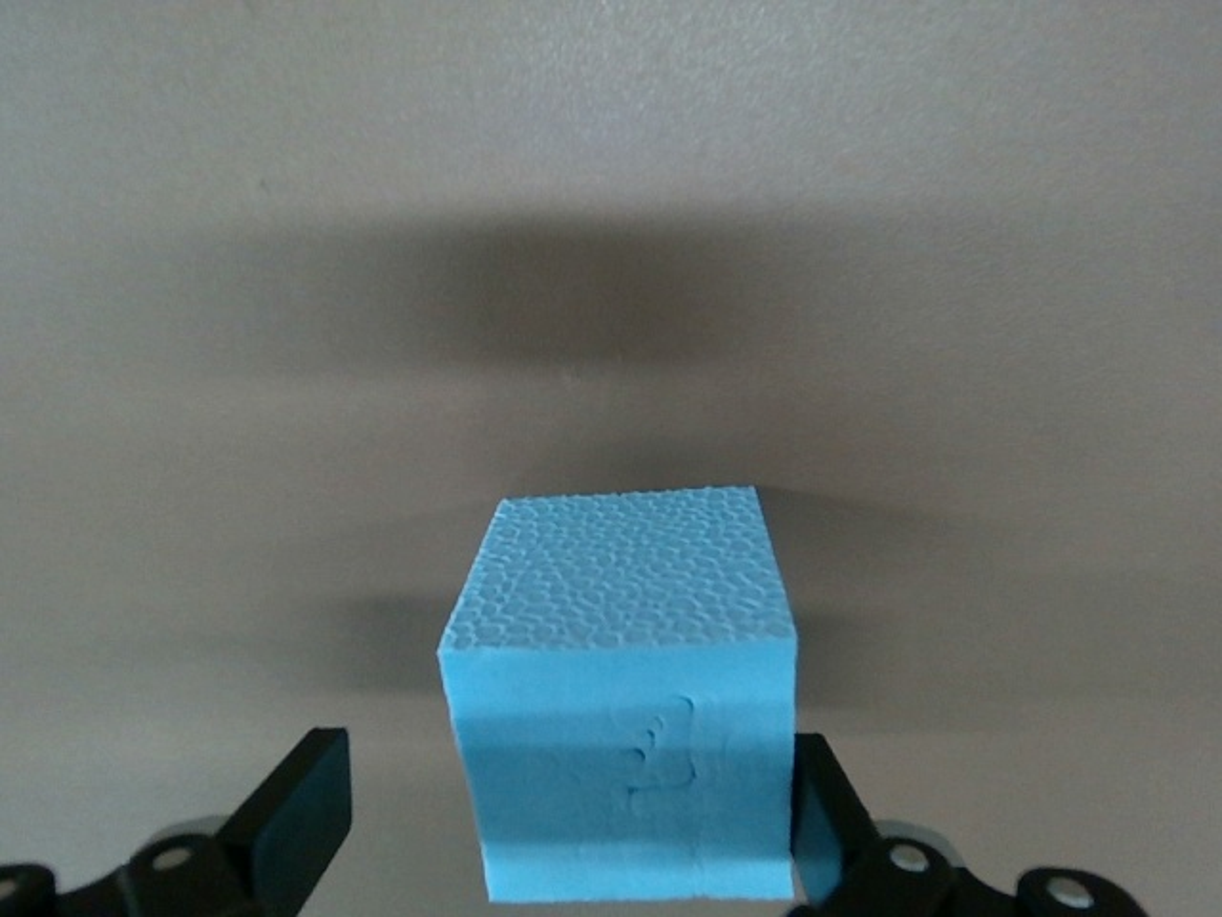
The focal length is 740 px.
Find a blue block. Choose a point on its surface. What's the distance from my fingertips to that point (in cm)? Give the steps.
Where the fingertips would meet: at (570, 746), depth: about 16.4 cm
Blue block: at (617, 650), depth: about 12.0 cm
Ahead = object depth - fingertip depth = 12.0 - 16.4 = -4.4 cm
Right of the fingertips: about 1.0 cm
Down from the fingertips: about -3.3 cm
Distance = sqrt(ahead^2 + right^2 + down^2) = sqrt((-4.4)^2 + 1.0^2 + (-3.3)^2) = 5.6 cm
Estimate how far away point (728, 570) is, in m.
0.14
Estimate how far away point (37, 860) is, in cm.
21.8
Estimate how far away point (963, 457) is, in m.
0.15
